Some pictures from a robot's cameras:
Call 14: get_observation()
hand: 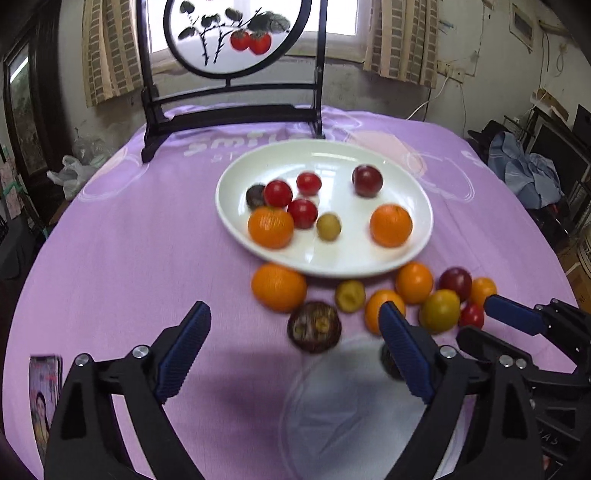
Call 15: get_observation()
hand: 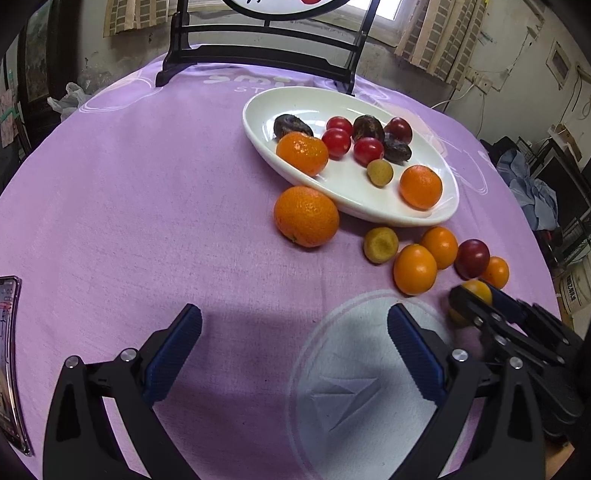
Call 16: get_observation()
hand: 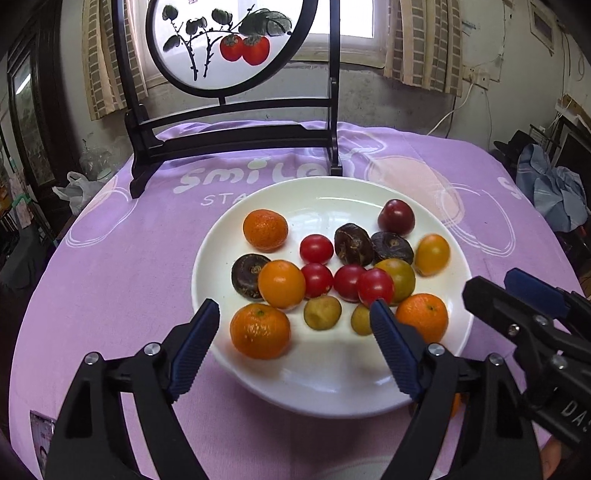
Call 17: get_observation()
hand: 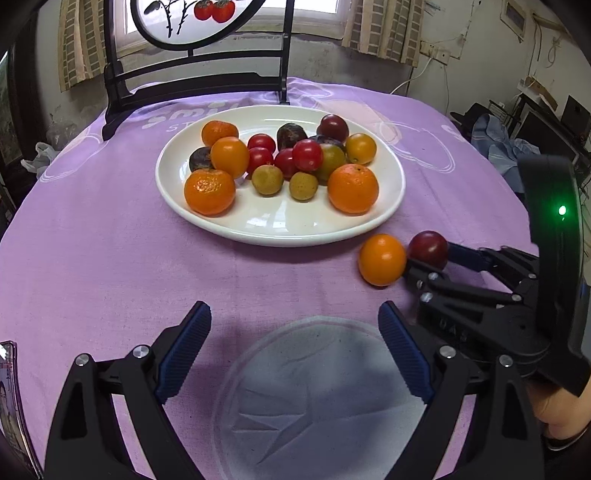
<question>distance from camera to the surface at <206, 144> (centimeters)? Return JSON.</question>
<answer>{"result_cm": 23.6}</answer>
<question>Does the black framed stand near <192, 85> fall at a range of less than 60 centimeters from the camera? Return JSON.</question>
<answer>{"result": true}</answer>
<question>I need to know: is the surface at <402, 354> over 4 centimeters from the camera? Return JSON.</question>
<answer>{"result": true}</answer>
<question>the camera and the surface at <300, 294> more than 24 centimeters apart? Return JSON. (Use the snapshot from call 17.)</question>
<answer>{"result": false}</answer>
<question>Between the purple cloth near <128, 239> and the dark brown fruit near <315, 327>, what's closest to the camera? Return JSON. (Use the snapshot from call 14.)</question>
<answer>{"result": "dark brown fruit"}</answer>
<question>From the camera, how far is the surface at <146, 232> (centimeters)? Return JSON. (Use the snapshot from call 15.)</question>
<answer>{"result_cm": 14.2}</answer>
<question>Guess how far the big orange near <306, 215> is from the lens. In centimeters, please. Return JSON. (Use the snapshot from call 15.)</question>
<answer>{"result_cm": 14.0}</answer>
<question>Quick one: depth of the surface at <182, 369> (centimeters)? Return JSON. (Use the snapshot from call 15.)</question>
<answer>{"result_cm": 10.3}</answer>
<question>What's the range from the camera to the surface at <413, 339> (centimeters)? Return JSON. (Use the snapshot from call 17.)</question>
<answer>{"result_cm": 7.7}</answer>
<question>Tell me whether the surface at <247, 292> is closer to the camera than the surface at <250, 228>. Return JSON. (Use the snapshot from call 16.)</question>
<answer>{"result": true}</answer>
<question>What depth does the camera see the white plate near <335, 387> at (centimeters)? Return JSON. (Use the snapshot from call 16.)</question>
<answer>{"result_cm": 14.0}</answer>
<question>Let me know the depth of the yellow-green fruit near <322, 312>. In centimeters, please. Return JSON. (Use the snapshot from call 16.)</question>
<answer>{"result_cm": 16.3}</answer>
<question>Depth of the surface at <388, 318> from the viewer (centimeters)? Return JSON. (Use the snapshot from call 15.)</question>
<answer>{"result_cm": 11.1}</answer>
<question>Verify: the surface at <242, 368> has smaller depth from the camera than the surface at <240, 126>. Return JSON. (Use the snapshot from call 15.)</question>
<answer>{"result": true}</answer>
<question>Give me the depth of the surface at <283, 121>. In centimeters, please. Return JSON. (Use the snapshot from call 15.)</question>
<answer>{"result_cm": 20.7}</answer>
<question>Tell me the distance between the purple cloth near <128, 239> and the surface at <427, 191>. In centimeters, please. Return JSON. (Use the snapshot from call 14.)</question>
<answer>{"result_cm": 42.1}</answer>
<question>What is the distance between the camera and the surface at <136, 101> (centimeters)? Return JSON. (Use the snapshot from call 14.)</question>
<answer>{"result_cm": 79.4}</answer>
